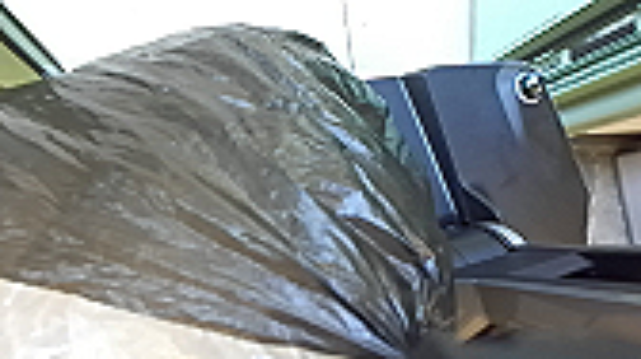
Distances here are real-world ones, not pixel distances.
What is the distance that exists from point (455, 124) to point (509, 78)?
0.134m

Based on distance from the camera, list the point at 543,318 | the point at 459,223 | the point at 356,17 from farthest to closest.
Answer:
the point at 356,17 > the point at 459,223 > the point at 543,318

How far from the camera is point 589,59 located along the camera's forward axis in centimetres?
71.9

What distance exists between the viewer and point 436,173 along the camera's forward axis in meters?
0.513

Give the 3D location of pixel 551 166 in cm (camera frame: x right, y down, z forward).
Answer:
(36.2, -2.1, 54.2)

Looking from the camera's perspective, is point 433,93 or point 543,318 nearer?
point 543,318

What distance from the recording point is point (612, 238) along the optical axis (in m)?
0.952

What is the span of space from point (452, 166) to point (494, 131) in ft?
0.315

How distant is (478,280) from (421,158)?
0.280m

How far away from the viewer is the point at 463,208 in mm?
491

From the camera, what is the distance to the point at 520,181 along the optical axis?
1.707ft

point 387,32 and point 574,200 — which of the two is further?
point 387,32

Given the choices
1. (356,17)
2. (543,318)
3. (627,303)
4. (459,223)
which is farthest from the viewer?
(356,17)

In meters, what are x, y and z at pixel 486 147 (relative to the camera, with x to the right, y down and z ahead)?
(0.249, -0.049, 0.519)

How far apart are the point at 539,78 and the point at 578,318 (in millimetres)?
476

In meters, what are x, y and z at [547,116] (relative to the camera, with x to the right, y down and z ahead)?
(0.369, -0.102, 0.561)

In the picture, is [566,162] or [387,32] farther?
[387,32]

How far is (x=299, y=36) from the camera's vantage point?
0.867ft

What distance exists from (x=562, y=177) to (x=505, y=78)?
181 mm

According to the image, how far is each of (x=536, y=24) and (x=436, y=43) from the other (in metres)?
0.227

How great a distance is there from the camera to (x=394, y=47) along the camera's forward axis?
0.855 meters

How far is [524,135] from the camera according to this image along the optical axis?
0.542 m

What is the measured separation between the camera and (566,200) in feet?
1.755
